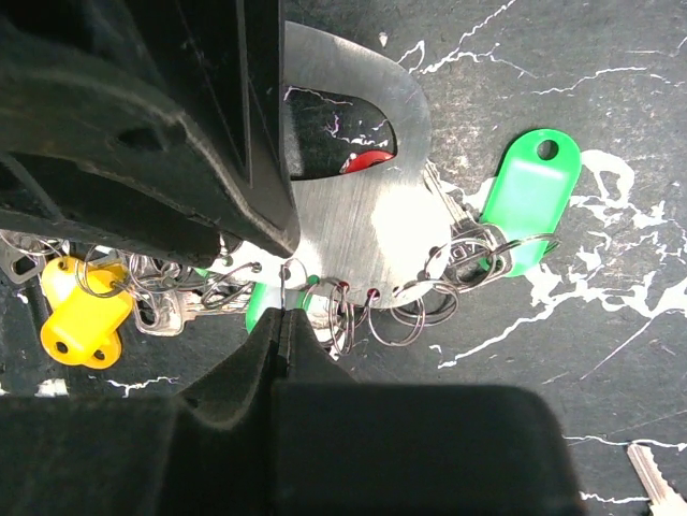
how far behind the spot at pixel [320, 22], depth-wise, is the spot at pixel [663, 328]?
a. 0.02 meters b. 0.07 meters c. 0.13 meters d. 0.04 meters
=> a
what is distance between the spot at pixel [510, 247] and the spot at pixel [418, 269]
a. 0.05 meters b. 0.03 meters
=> b
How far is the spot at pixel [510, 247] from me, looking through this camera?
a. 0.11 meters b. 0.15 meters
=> b
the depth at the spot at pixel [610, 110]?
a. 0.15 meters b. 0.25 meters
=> a
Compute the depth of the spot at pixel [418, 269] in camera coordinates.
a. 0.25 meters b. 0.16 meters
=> b
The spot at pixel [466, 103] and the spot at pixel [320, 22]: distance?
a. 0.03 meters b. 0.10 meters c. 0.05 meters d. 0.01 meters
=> c
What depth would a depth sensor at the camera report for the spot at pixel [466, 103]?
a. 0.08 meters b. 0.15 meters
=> b
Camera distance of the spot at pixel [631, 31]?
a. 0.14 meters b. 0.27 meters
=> a
